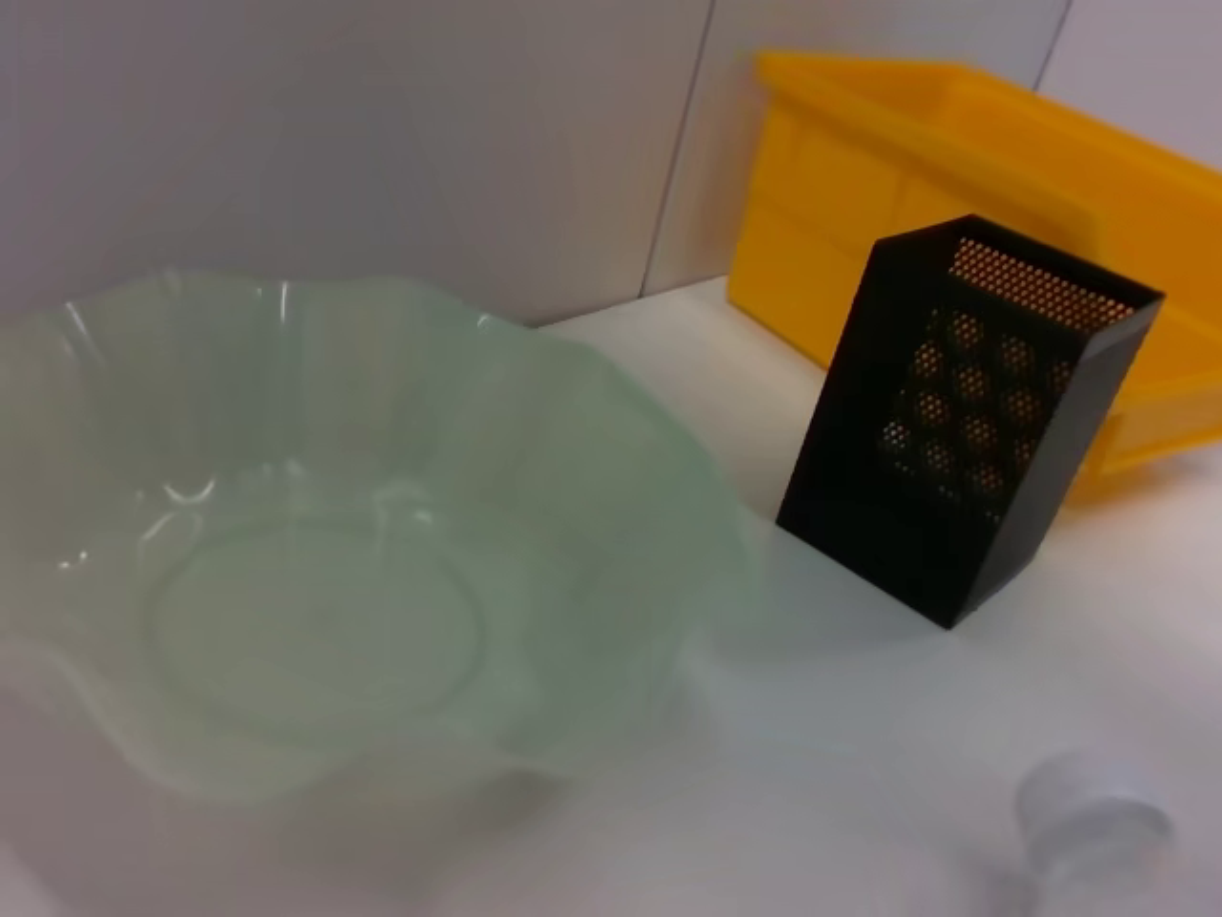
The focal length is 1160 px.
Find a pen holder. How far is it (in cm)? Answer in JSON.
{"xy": [955, 440], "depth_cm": 36.5}
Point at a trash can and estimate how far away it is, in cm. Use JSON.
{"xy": [898, 213], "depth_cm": 47.5}
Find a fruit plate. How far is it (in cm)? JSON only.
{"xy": [650, 440], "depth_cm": 35.2}
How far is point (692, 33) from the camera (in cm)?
49.4
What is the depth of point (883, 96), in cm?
57.1
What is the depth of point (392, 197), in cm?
41.9
